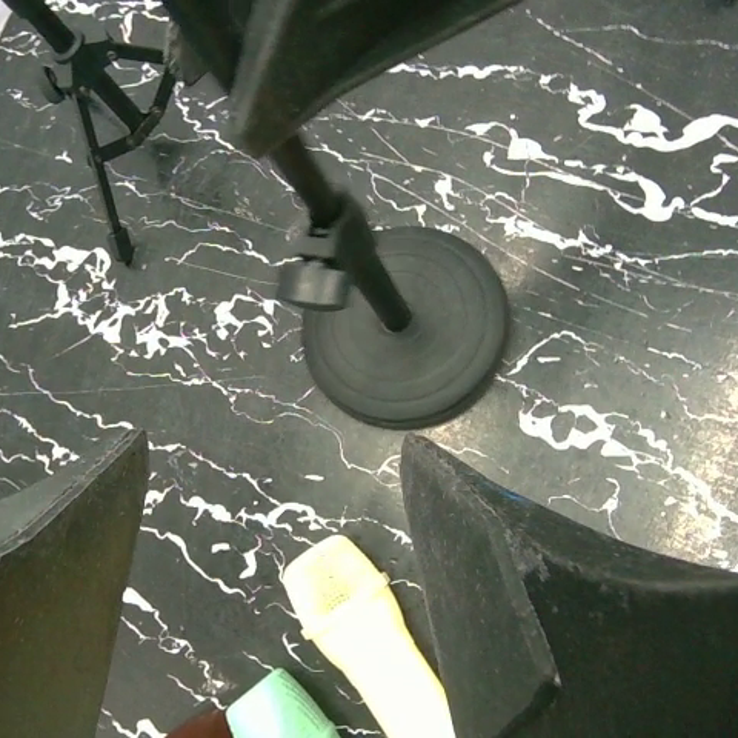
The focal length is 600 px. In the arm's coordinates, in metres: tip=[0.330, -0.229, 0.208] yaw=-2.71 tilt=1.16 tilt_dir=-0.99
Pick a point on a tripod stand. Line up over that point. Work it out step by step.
Tripod stand: pixel (79, 77)
Where the gripper would land: (390, 494)
Error right in the image ≈ -0.156 m
Error up in the image ≈ 0.235 m
Image right, in the arm's axes = (cos(yaw), sin(yaw)) = (cos(-2.71), sin(-2.71)) = (-0.908, -0.418)
Image up, in the arm's axes = (-sin(yaw), cos(yaw)) = (0.418, -0.908)
Move = error right × image right + error up × image up = -0.156 × (-0.908, -0.418) + 0.235 × (0.418, -0.908) = (0.240, -0.148) m
New position = tip + move = (0.330, -0.229) + (0.240, -0.148) = (0.570, -0.377) m
Length of the move = √(0.240² + (-0.148)²) = 0.282 m
Lined up to begin with (within 0.02 m)? 0.282 ≥ 0.02, so no
